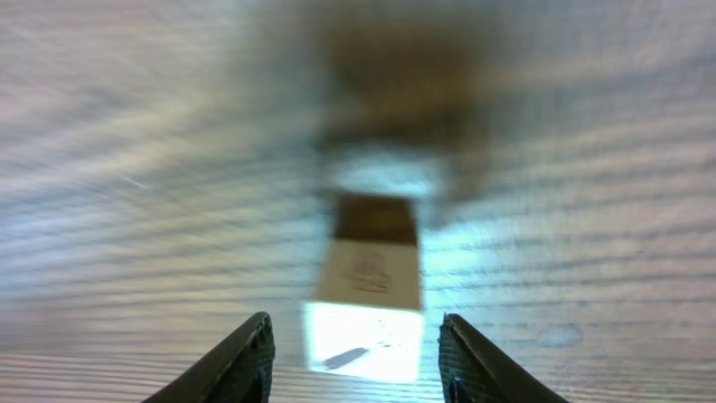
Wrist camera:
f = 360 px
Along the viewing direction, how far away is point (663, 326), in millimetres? Point (663, 326) sits 120 millimetres from the camera.
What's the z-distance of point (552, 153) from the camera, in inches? Measured from the camera, point (552, 153) is 3.9 inches away.
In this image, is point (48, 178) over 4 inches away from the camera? Yes.
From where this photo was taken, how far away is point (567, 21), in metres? Relative to the camera, point (567, 21) sits at a depth of 0.084 metres.
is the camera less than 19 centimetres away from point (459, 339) Yes.
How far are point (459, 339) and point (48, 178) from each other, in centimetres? Taking depth into account, point (459, 339) and point (48, 178) are 14.2 centimetres apart.
